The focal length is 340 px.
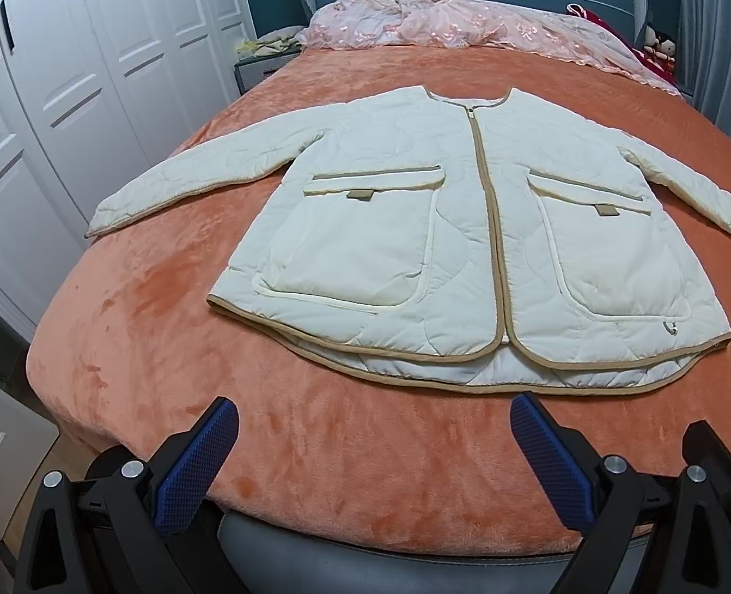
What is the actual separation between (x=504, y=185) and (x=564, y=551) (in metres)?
0.353

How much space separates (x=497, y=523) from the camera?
0.162m

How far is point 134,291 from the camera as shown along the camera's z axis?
1.064 feet

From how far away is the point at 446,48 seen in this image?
3.222 ft

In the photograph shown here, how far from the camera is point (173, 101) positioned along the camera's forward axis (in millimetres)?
1144

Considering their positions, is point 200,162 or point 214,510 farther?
point 200,162

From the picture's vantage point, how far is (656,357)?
0.187 meters

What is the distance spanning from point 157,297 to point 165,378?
109 mm

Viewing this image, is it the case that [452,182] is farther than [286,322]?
Yes

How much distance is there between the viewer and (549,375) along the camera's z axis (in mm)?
204

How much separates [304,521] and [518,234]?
11.55 inches

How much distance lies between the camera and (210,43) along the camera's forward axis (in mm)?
1259

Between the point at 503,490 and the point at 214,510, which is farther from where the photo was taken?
the point at 214,510

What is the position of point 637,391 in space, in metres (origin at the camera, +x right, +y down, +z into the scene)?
(0.206, 0.072, 0.184)

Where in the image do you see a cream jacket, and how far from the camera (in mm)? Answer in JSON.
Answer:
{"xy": [458, 228], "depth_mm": 297}

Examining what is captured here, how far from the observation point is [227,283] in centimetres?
29.2

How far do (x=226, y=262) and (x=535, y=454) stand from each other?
0.333 meters

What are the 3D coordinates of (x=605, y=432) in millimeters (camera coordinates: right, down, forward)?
(171, 97, 179)
